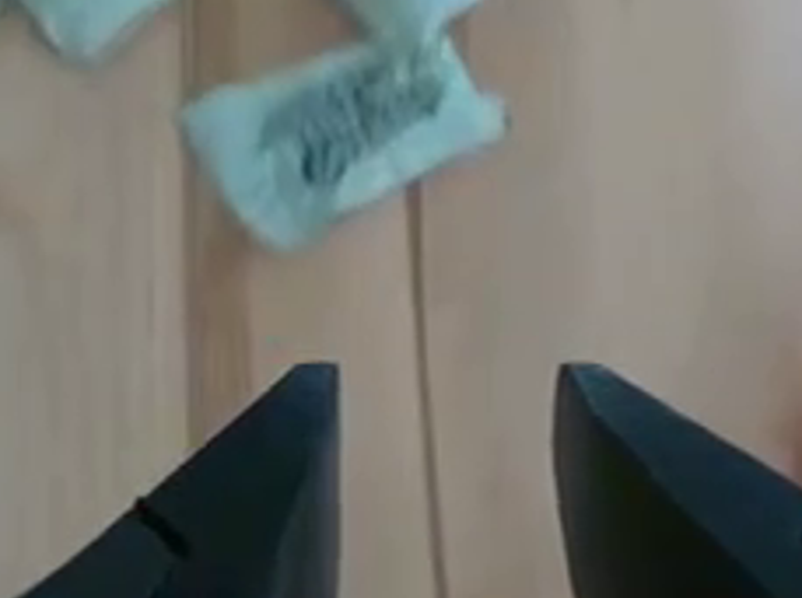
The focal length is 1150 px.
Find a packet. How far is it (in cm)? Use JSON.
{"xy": [313, 138], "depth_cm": 21.7}
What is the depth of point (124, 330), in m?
0.200
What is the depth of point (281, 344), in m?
0.208
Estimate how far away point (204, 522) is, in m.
0.073
